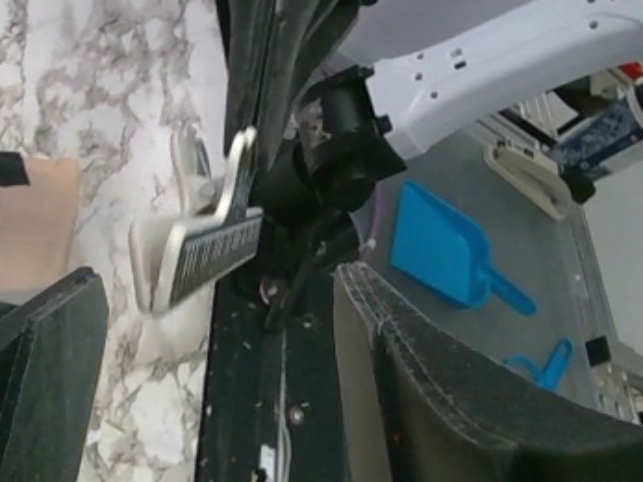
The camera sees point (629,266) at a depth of 2418 millimetres.
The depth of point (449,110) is 509 millimetres.
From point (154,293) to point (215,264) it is 45 millimetres.
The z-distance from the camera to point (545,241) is 946 millimetres.
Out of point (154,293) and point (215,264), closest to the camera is point (154,293).
